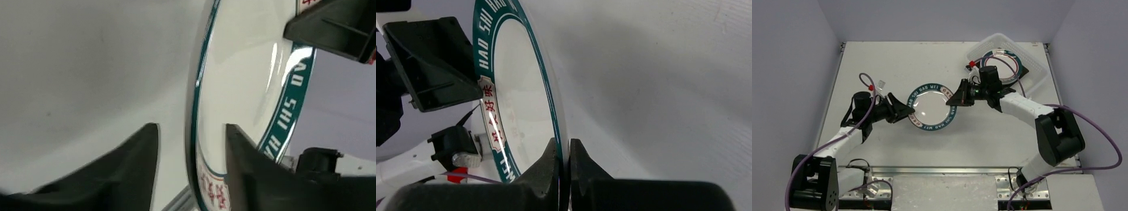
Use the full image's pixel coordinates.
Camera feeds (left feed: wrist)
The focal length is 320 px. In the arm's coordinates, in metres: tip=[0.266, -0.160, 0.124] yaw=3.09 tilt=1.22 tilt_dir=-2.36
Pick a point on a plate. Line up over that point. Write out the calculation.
Plate: pixel (253, 58)
Going straight down, the gripper lands at: (29, 110)
Offset right in the picture: about 0.077 m
Offset up in the picture: about 0.033 m
Picture right, in the arm's axes = (cos(yaw), sin(yaw)) = (cos(3.09), sin(3.09)) = (-0.999, 0.052)
Picture up, in the arm's axes = (-sin(yaw), cos(yaw)) = (-0.052, -0.999)
Move = offset right * picture right + offset up * picture up = 0.077 * (-0.999, 0.052) + 0.033 * (-0.052, -0.999) = (-0.079, -0.029) m
Goal = tip + move = (0.266, -0.160) + (-0.079, -0.029) = (0.187, -0.189) m
Length of the move = sqrt((-0.079)^2 + (-0.029)^2) = 0.084 m
Lined up before moving (within 0.02 m)? 0.084 >= 0.02, so no
